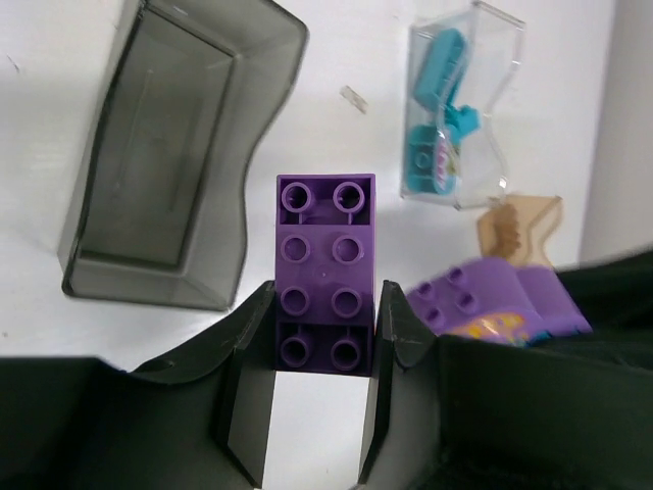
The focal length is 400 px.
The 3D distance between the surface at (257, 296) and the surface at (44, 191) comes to 0.153 m.
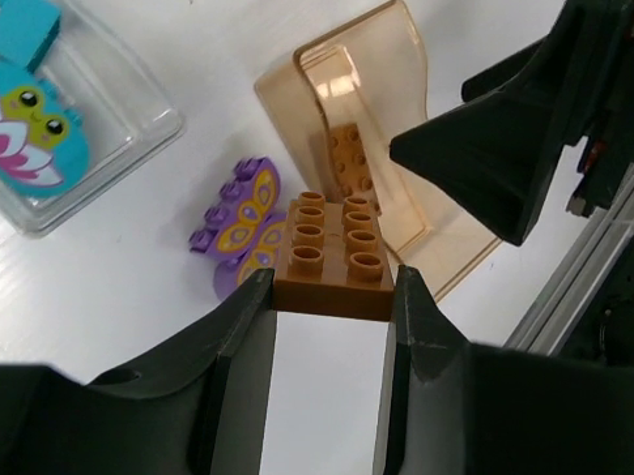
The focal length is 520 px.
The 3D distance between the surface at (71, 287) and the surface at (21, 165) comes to 0.071 m.
